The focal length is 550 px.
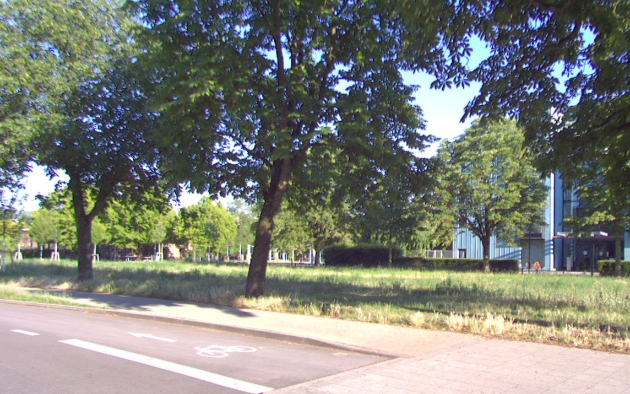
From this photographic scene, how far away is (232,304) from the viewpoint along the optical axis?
43.0 ft

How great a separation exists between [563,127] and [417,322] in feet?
19.1

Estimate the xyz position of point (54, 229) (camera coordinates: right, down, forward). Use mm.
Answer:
(-33240, 4223, 74547)

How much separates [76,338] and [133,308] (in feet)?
12.4

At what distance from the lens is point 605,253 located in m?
44.5

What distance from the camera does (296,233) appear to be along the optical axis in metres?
46.6

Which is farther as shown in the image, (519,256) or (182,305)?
(519,256)

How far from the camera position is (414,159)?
526 inches

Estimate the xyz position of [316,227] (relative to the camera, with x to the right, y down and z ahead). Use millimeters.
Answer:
(263, 2506, 46935)

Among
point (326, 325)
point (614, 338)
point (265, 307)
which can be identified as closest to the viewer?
point (614, 338)

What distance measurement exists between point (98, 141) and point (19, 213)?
12.7 meters

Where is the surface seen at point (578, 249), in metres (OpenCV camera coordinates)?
(23.08, 4.43, 45.85)

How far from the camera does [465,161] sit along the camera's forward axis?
1506 inches

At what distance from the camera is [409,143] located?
46.3ft

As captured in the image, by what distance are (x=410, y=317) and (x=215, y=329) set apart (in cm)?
350

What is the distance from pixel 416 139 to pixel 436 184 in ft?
5.21

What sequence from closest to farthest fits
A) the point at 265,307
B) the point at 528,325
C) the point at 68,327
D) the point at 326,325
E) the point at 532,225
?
1. the point at 528,325
2. the point at 326,325
3. the point at 68,327
4. the point at 265,307
5. the point at 532,225

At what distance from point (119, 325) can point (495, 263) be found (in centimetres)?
3584

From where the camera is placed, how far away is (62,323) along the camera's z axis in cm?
1115

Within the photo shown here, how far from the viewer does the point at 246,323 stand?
32.3ft

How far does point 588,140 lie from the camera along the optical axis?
11.5m

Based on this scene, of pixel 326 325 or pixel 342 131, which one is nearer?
pixel 326 325

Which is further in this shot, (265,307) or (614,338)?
(265,307)
